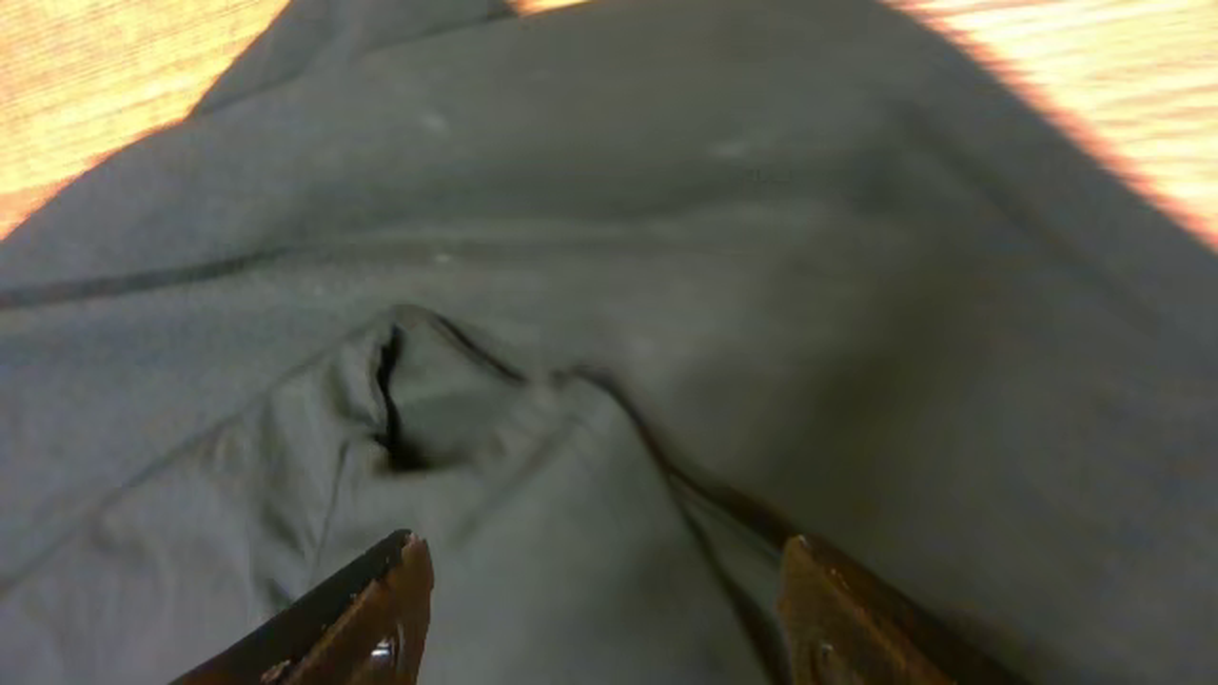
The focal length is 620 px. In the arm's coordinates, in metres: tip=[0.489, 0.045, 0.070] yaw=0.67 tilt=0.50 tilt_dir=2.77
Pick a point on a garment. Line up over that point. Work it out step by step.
Garment: pixel (726, 200)
Going straight down, the gripper lands at: (678, 467)
Error right in the image ≈ 0.012 m
Error up in the image ≈ 0.072 m
Image right, in the arm's axes = (cos(yaw), sin(yaw)) = (cos(0.67), sin(0.67)) = (0.784, 0.621)
Image up, in the arm's axes = (-sin(yaw), cos(yaw)) = (-0.621, 0.784)
Move = error right * image right + error up * image up = 0.012 * (0.784, 0.621) + 0.072 * (-0.621, 0.784) = (-0.035, 0.064) m
Goal = tip + move = (0.489, 0.045) + (-0.035, 0.064) = (0.454, 0.109) m
Length of the move = sqrt((-0.035)^2 + 0.064^2) = 0.073 m
Lined up already (within 0.02 m)? 0.073 >= 0.02, so no
